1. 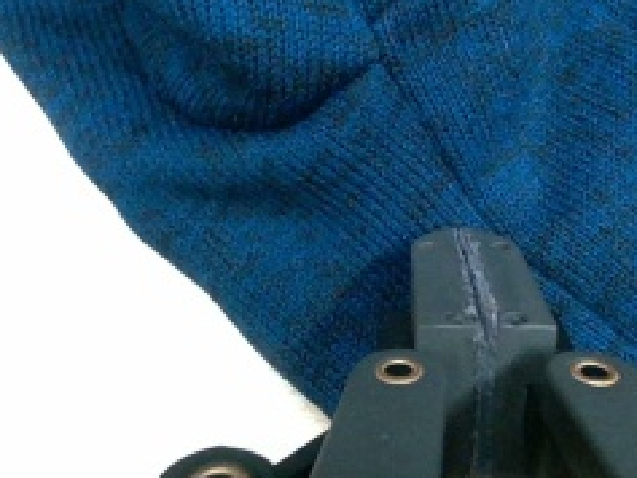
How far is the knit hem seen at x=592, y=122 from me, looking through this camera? 12.3 cm
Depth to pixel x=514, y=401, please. 7.5 cm
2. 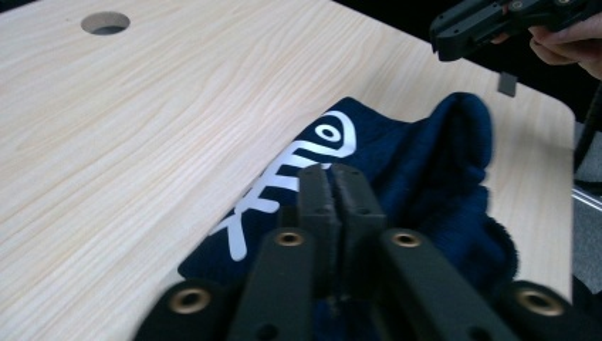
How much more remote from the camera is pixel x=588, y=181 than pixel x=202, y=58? 82.2 cm
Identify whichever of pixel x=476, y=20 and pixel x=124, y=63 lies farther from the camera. pixel x=124, y=63
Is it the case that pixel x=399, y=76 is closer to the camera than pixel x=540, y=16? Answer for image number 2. no
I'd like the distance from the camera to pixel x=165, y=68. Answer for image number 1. 12.5 cm
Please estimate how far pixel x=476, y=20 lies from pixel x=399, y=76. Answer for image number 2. 17.0 cm
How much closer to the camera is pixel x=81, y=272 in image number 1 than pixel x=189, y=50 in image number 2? 21.9 cm
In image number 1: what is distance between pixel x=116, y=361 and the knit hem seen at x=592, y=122 11.0 cm
